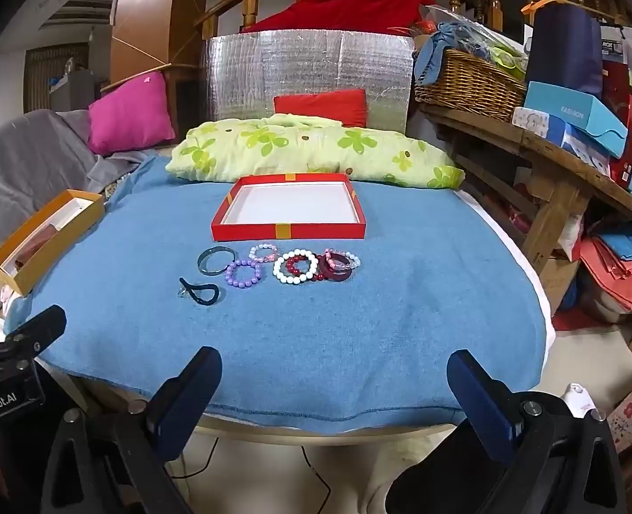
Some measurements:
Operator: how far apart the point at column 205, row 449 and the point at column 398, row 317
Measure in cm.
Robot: 55.8 cm
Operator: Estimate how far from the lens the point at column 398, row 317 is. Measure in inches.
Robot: The point at column 398, row 317 sits about 13.1 in away.
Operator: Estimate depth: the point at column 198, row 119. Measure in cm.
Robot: Roughly 119.5 cm from the viewpoint.
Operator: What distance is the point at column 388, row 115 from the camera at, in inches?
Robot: That's 44.0 in.
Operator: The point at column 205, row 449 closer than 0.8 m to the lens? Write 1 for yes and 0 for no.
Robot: 1
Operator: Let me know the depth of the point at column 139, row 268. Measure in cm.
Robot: It's about 40.0 cm away.
